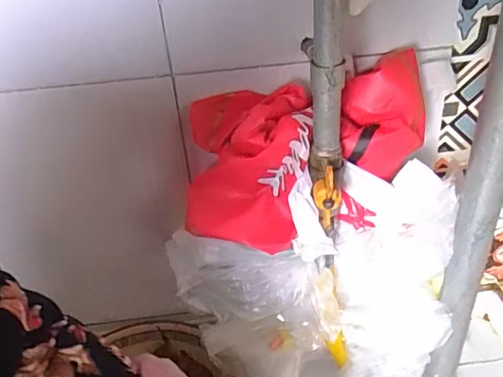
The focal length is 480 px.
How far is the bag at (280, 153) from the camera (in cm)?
41.8
